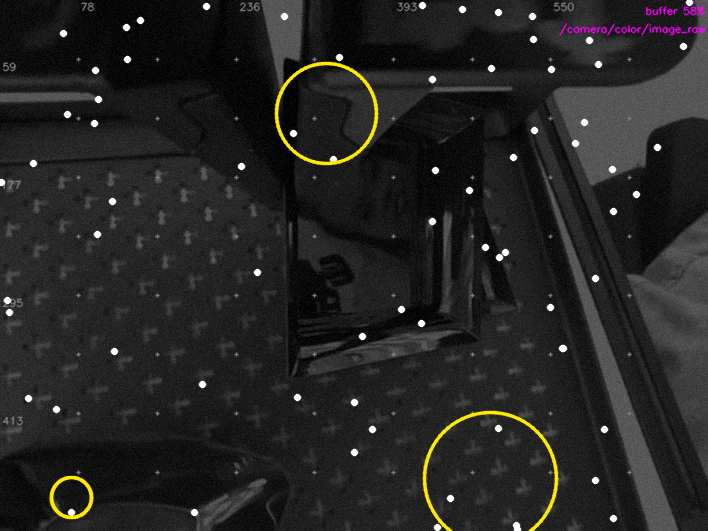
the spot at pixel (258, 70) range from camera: 81 millimeters
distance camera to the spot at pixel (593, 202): 211 millimeters
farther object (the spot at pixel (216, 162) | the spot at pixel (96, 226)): the spot at pixel (96, 226)
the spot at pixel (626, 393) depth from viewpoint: 191 millimeters
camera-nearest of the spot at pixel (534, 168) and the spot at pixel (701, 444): the spot at pixel (534, 168)
